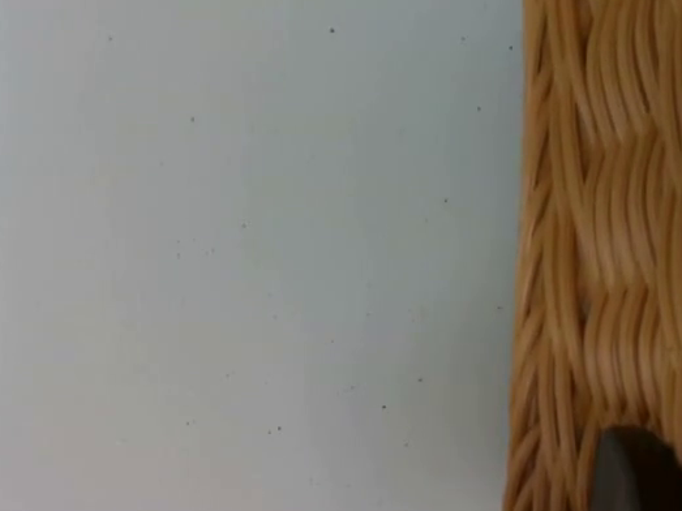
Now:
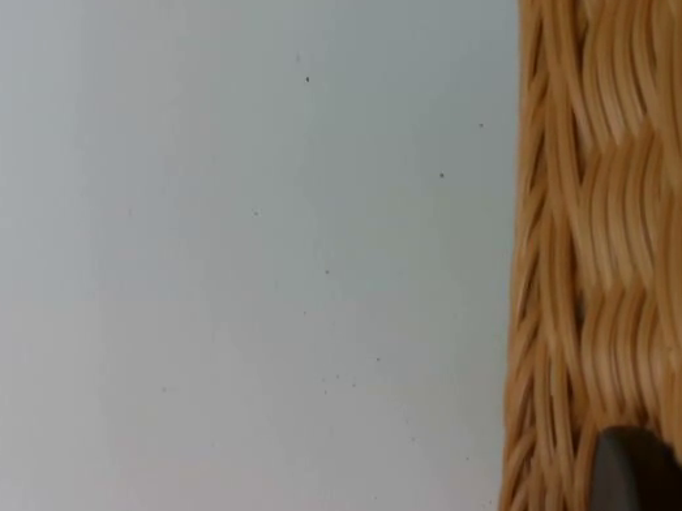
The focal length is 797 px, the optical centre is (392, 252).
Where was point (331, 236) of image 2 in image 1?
[197, 74]
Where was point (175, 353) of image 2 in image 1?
out of view
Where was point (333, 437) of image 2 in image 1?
[184, 302]
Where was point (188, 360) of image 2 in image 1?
[10, 197]
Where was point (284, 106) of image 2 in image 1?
out of view
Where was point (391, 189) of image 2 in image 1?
[271, 30]
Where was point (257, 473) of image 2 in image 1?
[90, 336]
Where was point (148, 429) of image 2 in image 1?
out of view
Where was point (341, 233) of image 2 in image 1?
[208, 72]
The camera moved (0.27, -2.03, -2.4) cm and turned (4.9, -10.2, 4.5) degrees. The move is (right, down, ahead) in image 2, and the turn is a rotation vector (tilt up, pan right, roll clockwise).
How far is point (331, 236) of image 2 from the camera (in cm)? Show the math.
Same point in image 1: (197, 74)
Lens distortion: small
Corrected for the turn = (197, 74) rotated by (-4.9, 10.2, -4.5) degrees = (334, 158)
Disparity in y = 158 − 236 = -78 px
Pixels from centre = 158 − 252 = -94 px
Depth = (focal length × move down − pixels from centre × move ahead) / disparity = (797 × (-2.03) − (-94) × (-2.4)) / (-78) = (-1617.91 − 225.6) / (-78) = -1843.51 / (-78) = 23.6 cm
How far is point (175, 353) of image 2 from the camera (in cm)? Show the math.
Same point in image 1: out of view, so can't triangulate
Depth ≈ 21.8 cm
